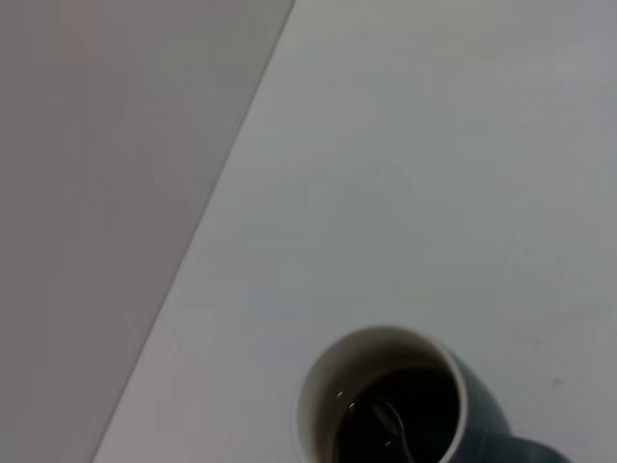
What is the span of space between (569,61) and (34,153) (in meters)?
0.38

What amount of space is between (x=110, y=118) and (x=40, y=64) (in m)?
0.07

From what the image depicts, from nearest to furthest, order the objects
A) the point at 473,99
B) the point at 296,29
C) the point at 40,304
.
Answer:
the point at 40,304 < the point at 473,99 < the point at 296,29

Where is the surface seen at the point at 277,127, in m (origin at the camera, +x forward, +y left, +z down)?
(0.558, 0.024, -0.101)

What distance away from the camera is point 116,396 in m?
0.45

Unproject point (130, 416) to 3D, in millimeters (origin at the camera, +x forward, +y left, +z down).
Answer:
(438, 127, 135)

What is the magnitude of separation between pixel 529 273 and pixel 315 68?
0.33 metres

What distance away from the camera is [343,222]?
44.5cm

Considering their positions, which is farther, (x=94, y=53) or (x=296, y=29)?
(x=296, y=29)

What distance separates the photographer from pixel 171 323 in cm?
47.4

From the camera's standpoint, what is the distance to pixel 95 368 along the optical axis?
17.01 inches

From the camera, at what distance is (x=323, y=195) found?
473 mm

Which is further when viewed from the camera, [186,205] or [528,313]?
[186,205]

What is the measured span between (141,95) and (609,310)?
1.187 feet

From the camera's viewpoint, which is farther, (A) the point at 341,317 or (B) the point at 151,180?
(B) the point at 151,180

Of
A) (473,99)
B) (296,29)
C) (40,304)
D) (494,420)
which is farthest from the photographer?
(296,29)

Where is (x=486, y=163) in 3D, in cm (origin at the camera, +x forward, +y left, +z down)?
(41.4, -12.9, -5.0)

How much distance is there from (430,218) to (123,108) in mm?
245

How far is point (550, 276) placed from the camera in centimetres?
34.3

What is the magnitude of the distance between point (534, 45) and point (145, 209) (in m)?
0.33

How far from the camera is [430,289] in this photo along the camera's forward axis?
374 millimetres

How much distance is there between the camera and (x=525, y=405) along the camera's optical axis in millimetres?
307

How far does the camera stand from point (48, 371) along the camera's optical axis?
0.40 meters
